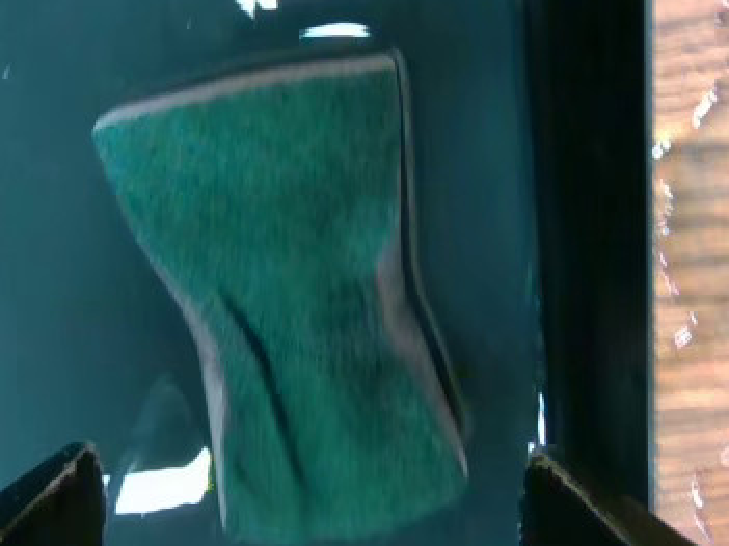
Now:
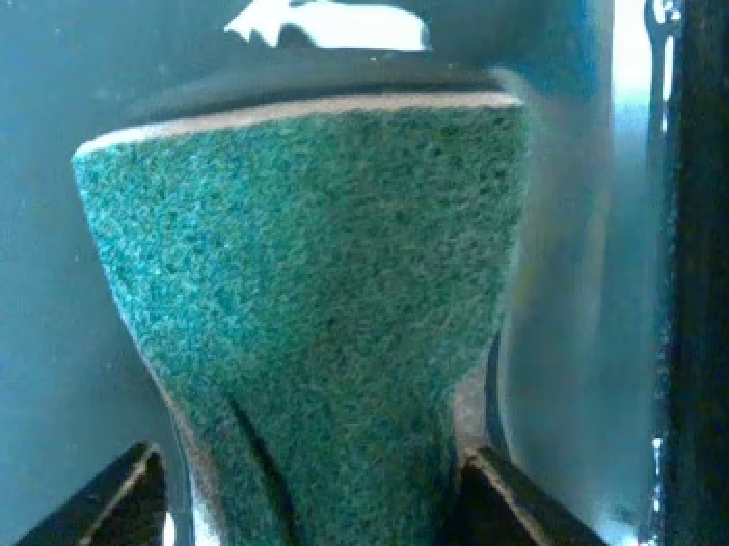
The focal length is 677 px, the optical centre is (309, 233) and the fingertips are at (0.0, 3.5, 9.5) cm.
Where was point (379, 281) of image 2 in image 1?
[305, 197]
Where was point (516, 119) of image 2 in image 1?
[386, 79]
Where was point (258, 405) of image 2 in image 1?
[235, 290]
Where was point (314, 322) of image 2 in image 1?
[265, 230]
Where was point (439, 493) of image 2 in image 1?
[365, 332]
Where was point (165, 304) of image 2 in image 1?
[165, 227]
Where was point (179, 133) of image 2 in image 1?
[162, 108]
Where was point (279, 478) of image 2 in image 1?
[255, 337]
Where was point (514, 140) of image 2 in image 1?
[385, 95]
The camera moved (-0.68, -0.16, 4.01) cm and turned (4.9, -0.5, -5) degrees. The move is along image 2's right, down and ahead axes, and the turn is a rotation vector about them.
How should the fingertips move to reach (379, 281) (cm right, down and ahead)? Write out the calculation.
In image 1: (305, 197)
Lens distortion: small
Corrected for the turn = (305, 197) rotated by (-4.9, 0.5, 5) degrees = (312, 255)
Parallax in x = 312 − 379 = -67 px
Pixels from centre = 312 − 309 = 3 px
Depth = (focal length × move right − pixels from centre × move ahead) / parallax = (677 × (-0.68) − 3 × 4.01) / (-67) = (-460.36 − 12.03) / (-67) = -472.39 / (-67) = 7.1 cm
Right of the camera = (x − centre x) × depth / focal length = (379 − 309) × 7.1 / 677 = 0.7 cm
Down from the camera = (y − centre y) × depth / focal length = (281 − 233) × 7.1 / 677 = 0.5 cm
From the fingertips = (right, down, depth) − fingertips = (0.7, 0.5, 7.1) − (0.0, 3.5, 9.5) = (0.7, -3.0, -2.4) cm
If I closed now, would that point be between the fingertips? no
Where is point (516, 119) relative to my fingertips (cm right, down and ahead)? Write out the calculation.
In image 1: (386, 79)
Lens distortion: small
Corrected for the turn = (386, 79) rotated by (-4.9, 0.5, 5) degrees = (401, 146)
Parallax in x = 401 − 516 = -115 px
Pixels from centre = 401 − 309 = 92 px
Depth = (focal length × move right − pixels from centre × move ahead) / parallax = (677 × (-0.68) − 92 × 4.01) / (-115) = (-460.36 − 368.92) / (-115) = -829.28 / (-115) = 7.2 cm
Right of the camera = (x − centre x) × depth / focal length = (516 − 309) × 7.2 / 677 = 2.2 cm
Down from the camera = (y − centre y) × depth / focal length = (119 − 233) × 7.2 / 677 = -1.2 cm
From the fingertips = (right, down, depth) − fingertips = (2.2, -1.2, 7.2) − (0.0, 3.5, 9.5) = (2.2, -4.7, -2.3) cm
If I closed now, would that point be between the fingertips? no
